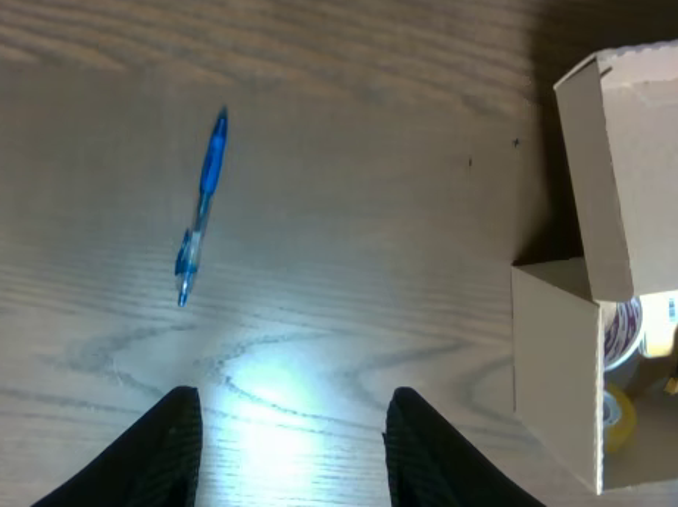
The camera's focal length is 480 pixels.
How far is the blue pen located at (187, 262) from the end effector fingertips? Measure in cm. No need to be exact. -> About 27 centimeters straight-line.
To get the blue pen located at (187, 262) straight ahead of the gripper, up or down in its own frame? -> Shift down.
